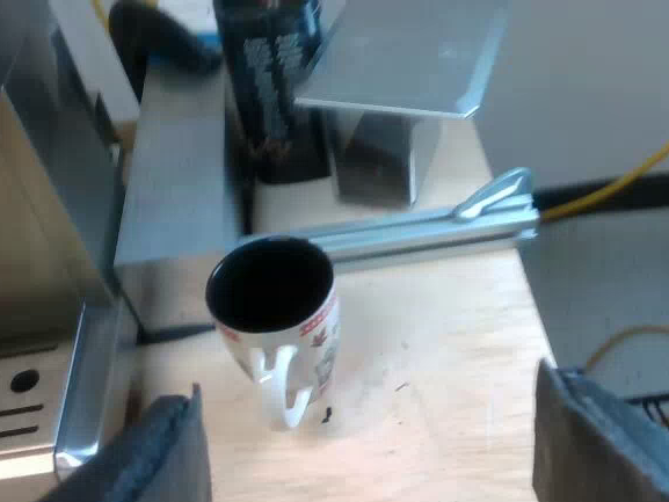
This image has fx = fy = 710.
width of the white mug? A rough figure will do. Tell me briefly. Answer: The white mug has a width of 7 cm.
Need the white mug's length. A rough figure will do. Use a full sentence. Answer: The real-world length of the white mug comes to approximately 11 cm.
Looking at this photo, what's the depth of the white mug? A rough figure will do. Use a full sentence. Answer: The picture puts the white mug at a depth of 49 cm.
